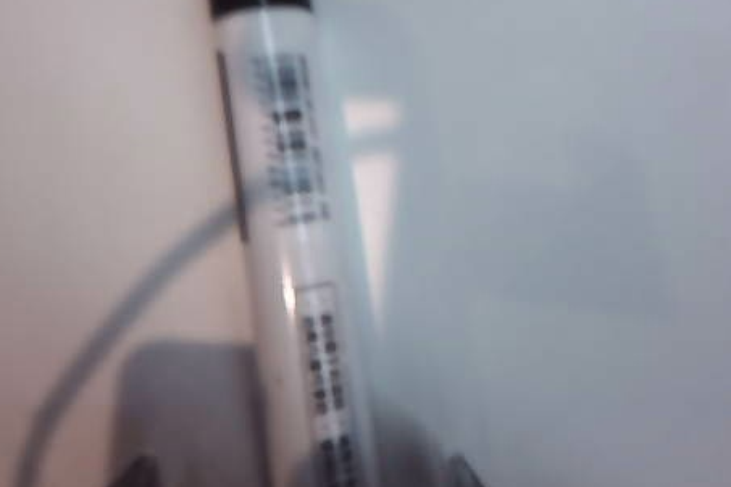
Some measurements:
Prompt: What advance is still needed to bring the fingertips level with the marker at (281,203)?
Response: 0.7 inches

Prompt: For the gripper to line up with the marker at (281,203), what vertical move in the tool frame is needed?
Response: up by 1.1 inches

